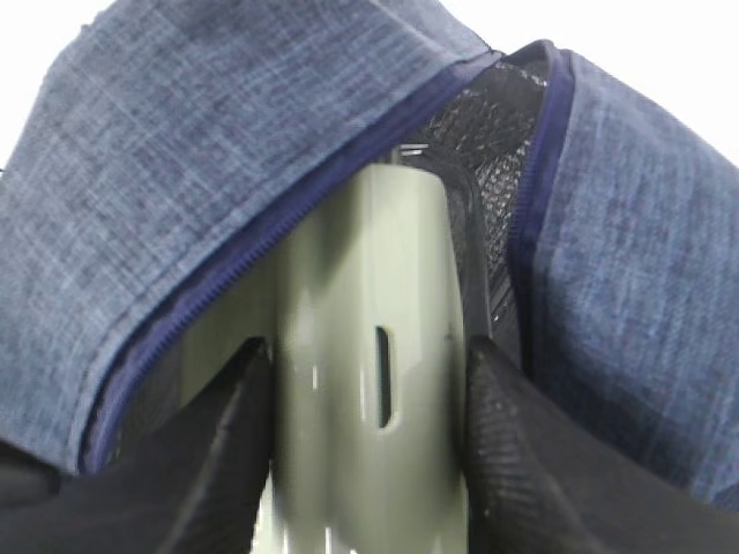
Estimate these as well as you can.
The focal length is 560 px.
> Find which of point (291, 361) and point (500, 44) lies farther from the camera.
Point (500, 44) is more distant.
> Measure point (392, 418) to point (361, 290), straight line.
Best guess: 2.2 centimetres.
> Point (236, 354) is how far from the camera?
10.6 centimetres, roughly.
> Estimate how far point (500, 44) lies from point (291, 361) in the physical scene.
Somewhere around 39.9 centimetres.
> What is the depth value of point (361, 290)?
It's roughly 9.8 centimetres from the lens.
